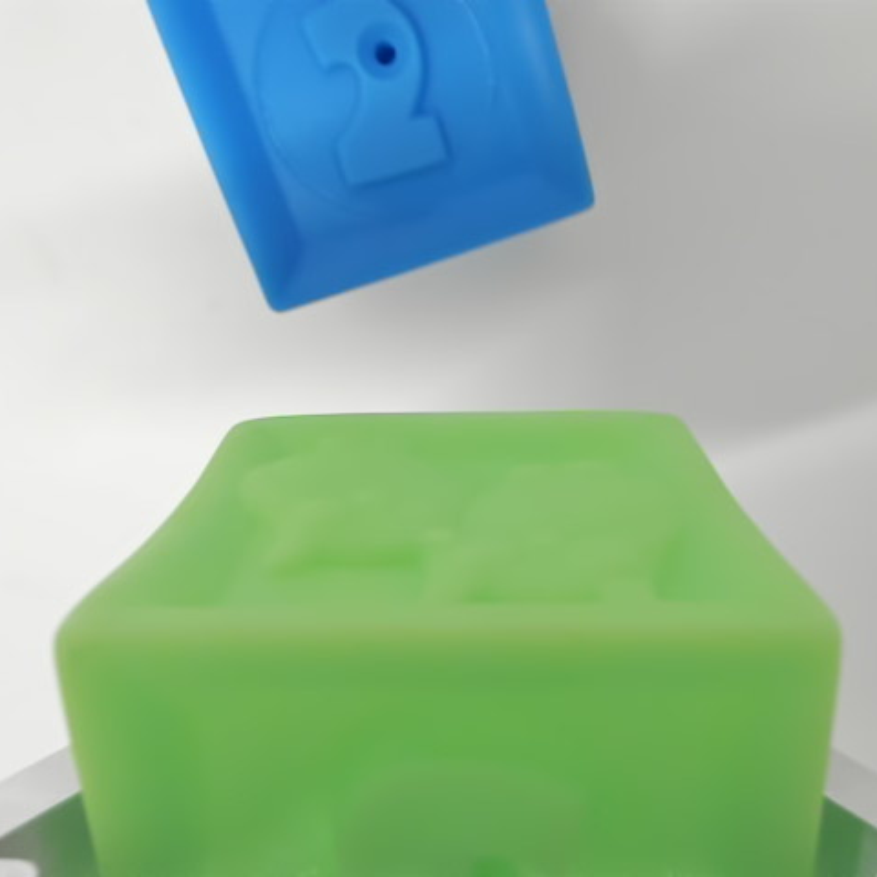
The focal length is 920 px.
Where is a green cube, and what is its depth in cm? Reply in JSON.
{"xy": [432, 644], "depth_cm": 6.7}
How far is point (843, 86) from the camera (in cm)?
18.4
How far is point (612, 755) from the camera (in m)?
0.070
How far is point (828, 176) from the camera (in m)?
0.189
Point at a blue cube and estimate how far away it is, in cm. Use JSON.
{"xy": [386, 137], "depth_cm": 13.9}
